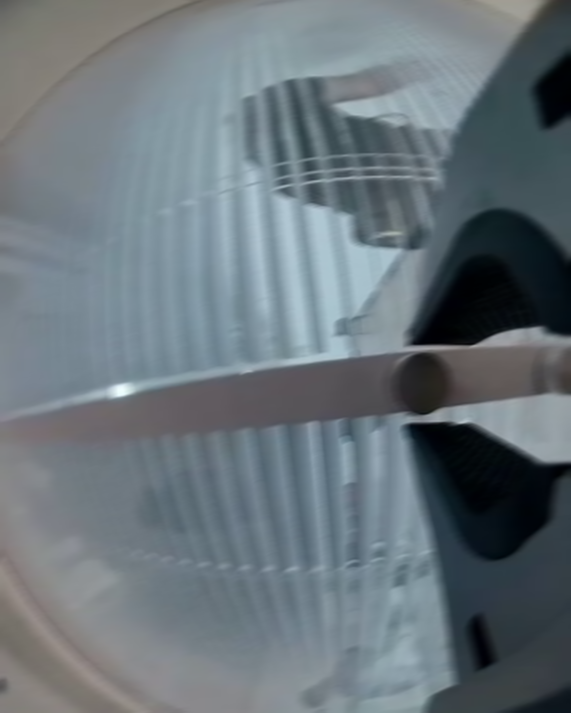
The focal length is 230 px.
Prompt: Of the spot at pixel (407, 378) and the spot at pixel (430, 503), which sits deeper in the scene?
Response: The spot at pixel (407, 378).

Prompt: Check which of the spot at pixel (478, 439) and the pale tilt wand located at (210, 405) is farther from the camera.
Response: The pale tilt wand located at (210, 405).

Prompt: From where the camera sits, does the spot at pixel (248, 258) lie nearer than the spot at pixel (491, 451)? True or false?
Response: False.

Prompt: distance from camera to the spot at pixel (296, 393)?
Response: 11.7 centimetres.

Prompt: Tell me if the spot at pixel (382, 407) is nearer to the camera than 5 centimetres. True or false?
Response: False.

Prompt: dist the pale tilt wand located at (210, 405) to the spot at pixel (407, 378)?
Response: 10.3 centimetres.

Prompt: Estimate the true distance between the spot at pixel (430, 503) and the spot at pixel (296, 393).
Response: 7.9 centimetres.

